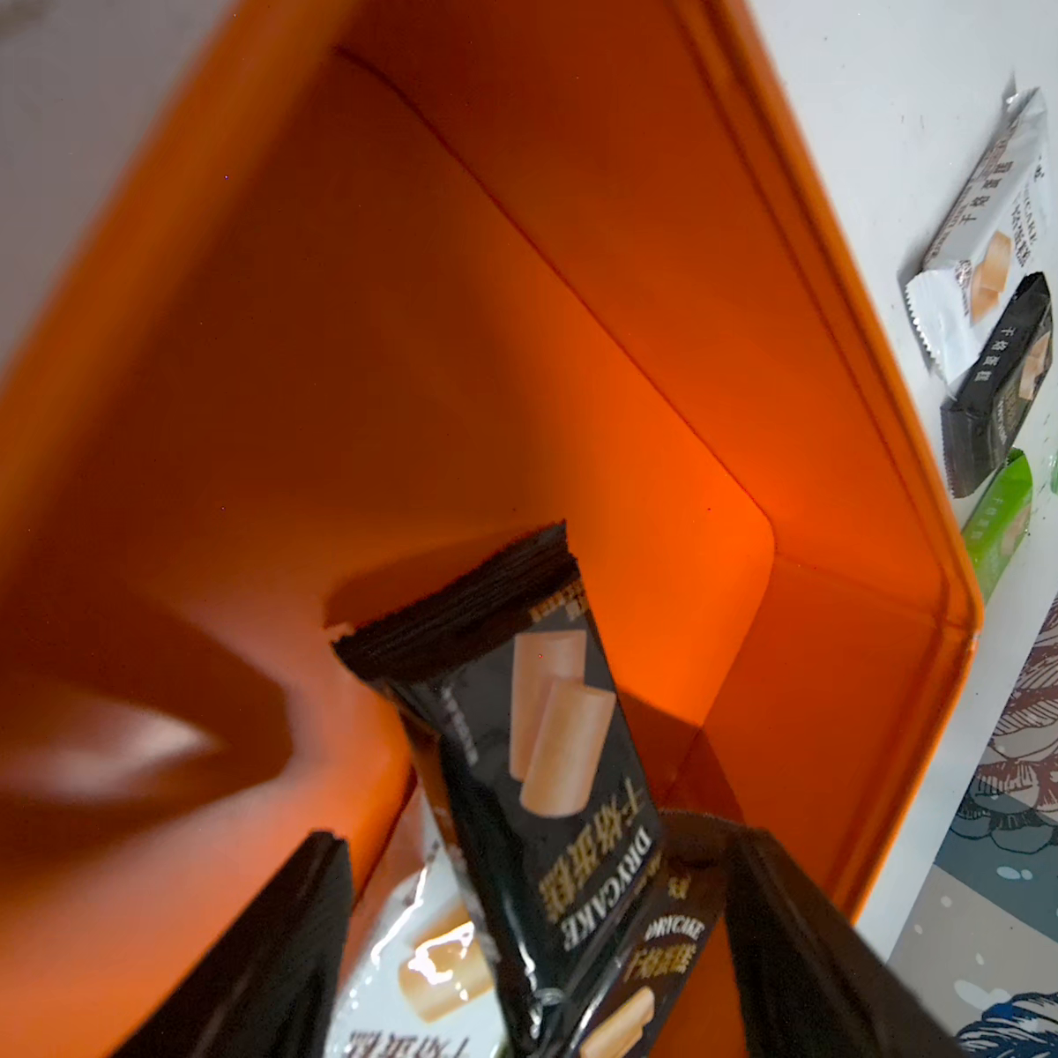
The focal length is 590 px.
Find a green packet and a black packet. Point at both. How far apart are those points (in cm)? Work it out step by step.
Green packet: at (994, 531), depth ≈ 30.2 cm
Black packet: at (488, 663), depth ≈ 10.5 cm
Gap across the image ≈ 24.1 cm
Depth gap = 30.2 - 10.5 = 19.7 cm
Total distance = √(gap across the image² + depth gap²) = √(24.1² + 19.7²) = 31.1 cm
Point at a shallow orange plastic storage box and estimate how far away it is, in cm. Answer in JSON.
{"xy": [458, 292], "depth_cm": 10.2}
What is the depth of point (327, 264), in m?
0.088
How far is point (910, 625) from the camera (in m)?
0.154
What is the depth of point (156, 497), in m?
0.082
